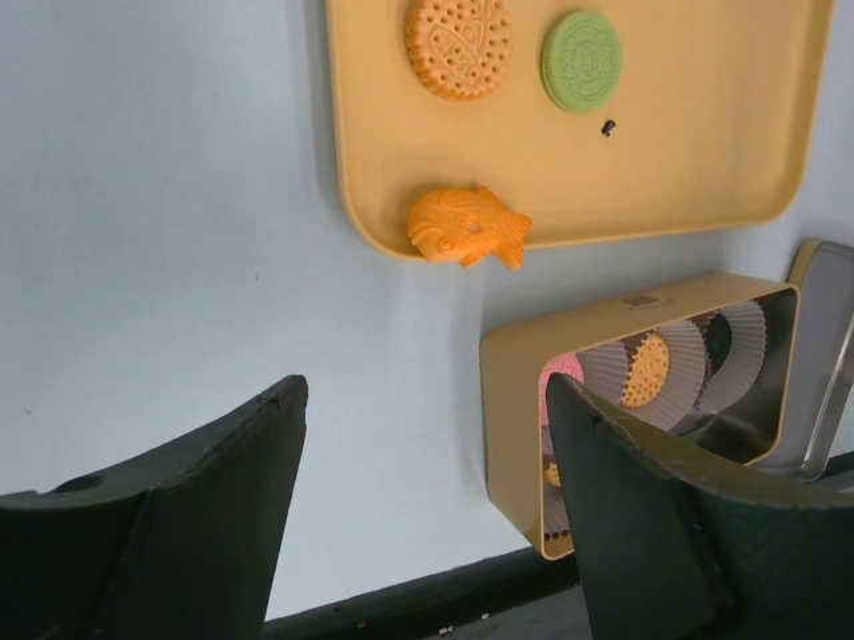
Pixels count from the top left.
Q: Is the yellow tray at [713, 103] on the gripper's right or left side?
A: right
Q: Which way should I jog the tool to line it up with the orange cookie at [458, 39], left or right?
A: right
Q: What's the approach-axis offset to the orange cookie at [458, 39] from the fingertips?
A: 0.145m
Q: Compute the distance along the gripper's forward axis from the finger tips to the yellow tray at [713, 103].
A: 0.207m
